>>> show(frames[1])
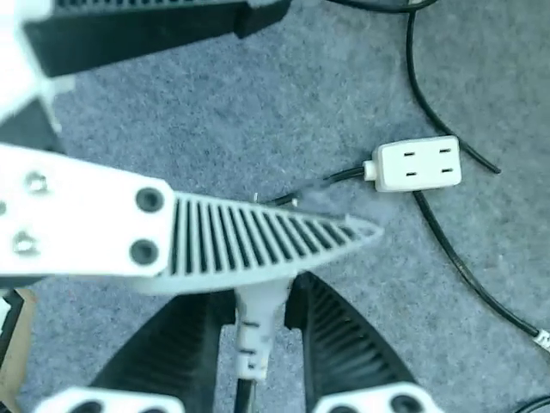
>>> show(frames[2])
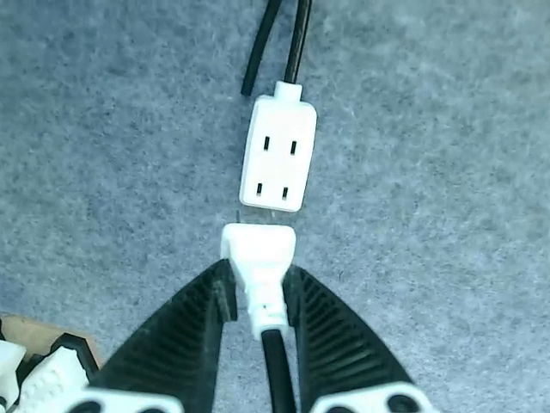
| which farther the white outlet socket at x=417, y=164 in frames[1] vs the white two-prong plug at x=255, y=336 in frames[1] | the white outlet socket |
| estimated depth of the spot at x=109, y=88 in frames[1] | 24.0 cm |
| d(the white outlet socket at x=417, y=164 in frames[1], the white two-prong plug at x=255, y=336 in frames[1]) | 18.3 cm |
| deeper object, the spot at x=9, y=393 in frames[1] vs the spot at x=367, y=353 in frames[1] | the spot at x=9, y=393 in frames[1] |
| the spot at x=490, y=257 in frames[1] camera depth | 26.2 cm |
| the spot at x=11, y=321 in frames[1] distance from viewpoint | 22.8 cm |
